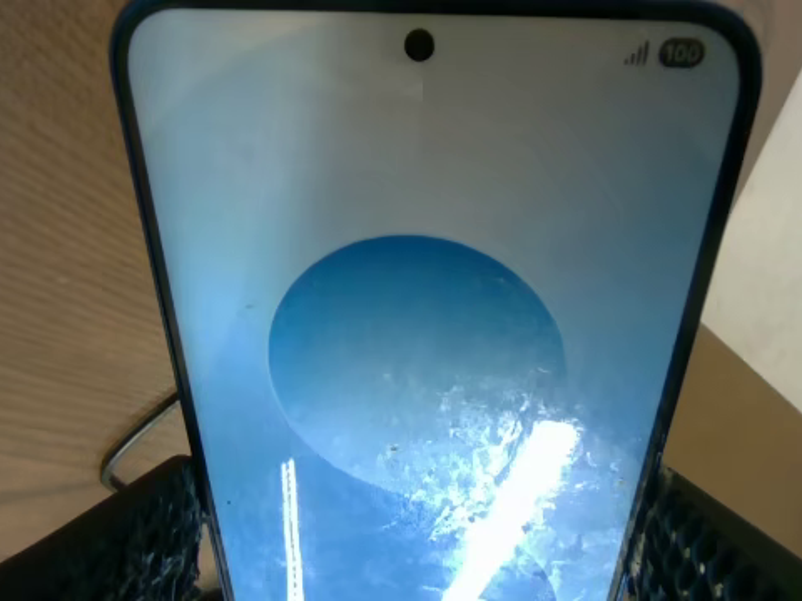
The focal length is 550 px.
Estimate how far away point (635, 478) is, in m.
0.08
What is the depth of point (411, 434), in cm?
8.0
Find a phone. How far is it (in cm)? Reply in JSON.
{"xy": [435, 172], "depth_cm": 6.4}
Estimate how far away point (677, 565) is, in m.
0.08
